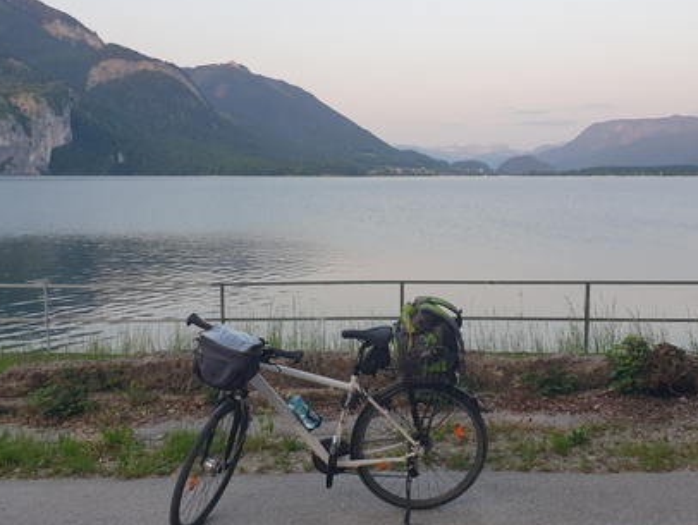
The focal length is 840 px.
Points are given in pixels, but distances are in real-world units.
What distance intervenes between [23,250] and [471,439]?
50.4m

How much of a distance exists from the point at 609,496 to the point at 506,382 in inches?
115

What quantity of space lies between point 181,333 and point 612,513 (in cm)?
1596

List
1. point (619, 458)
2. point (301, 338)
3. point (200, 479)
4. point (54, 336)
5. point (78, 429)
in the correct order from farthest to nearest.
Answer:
point (54, 336) → point (301, 338) → point (78, 429) → point (619, 458) → point (200, 479)

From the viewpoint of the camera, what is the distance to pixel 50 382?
8157 mm

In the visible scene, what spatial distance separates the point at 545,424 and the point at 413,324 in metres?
2.48

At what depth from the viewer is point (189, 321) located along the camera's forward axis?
509 centimetres

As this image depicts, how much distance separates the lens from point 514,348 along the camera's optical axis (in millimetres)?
13154

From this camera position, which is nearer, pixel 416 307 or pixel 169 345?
pixel 416 307

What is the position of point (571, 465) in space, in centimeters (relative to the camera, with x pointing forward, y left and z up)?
(575, -154, -141)

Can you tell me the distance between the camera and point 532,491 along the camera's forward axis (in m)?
5.27

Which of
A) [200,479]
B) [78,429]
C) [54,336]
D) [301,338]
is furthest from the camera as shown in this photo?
[54,336]

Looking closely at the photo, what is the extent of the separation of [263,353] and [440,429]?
1.19m

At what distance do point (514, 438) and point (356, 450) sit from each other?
68.5 inches

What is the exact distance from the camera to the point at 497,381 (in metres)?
8.05

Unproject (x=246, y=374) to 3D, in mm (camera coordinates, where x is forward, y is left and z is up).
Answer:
(4869, 581, -640)

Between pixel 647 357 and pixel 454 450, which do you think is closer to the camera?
pixel 454 450

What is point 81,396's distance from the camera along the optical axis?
7790 mm

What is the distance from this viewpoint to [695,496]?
5.07 m

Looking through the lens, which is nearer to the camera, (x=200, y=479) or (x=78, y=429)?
(x=200, y=479)

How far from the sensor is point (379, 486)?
5159mm

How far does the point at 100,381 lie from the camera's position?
8253mm

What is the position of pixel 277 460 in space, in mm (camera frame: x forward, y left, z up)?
(5965, 498, -1389)
